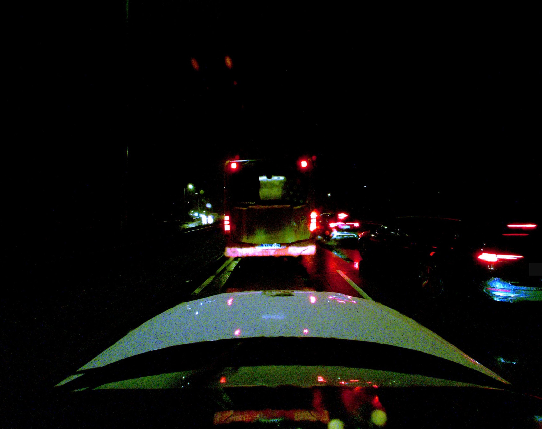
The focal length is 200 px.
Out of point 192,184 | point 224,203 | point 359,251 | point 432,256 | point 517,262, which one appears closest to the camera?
point 517,262

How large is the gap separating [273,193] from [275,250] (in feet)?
4.97

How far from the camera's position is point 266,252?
5485mm

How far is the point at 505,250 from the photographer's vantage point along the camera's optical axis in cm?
278

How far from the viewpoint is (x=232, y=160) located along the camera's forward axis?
220 inches

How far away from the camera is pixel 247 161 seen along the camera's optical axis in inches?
217

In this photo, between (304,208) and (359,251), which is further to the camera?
(359,251)

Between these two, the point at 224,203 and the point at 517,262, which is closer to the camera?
the point at 517,262

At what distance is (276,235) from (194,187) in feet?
214

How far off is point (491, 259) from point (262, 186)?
452 cm

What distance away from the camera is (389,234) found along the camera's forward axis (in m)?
5.18

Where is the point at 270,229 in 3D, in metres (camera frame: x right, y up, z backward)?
(-0.12, -0.44, -5.50)

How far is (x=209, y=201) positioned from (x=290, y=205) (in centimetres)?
5972

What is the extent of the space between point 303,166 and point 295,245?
83.2 inches

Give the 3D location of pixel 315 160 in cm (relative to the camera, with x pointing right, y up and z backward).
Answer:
(110, 141, -548)

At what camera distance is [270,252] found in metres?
5.48

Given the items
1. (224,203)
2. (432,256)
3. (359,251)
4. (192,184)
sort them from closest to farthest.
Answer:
1. (432,256)
2. (224,203)
3. (359,251)
4. (192,184)

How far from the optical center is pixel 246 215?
18.2ft

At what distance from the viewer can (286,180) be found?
5555 millimetres

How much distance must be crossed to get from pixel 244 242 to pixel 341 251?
171 inches

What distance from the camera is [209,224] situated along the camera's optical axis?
43.4 ft

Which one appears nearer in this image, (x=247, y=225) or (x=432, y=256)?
(x=432, y=256)

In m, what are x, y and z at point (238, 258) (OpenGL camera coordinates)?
(-0.98, -1.20, -5.46)
